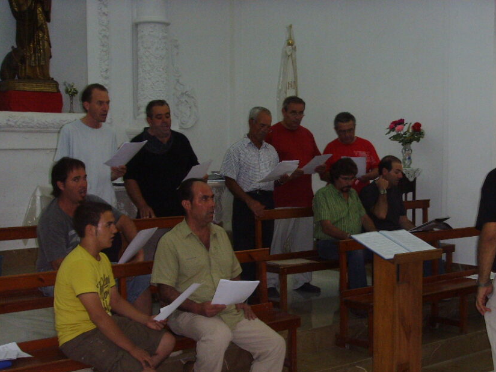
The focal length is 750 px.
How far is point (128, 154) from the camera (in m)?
5.481
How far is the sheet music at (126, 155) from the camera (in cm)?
548.7
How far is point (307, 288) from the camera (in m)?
6.854
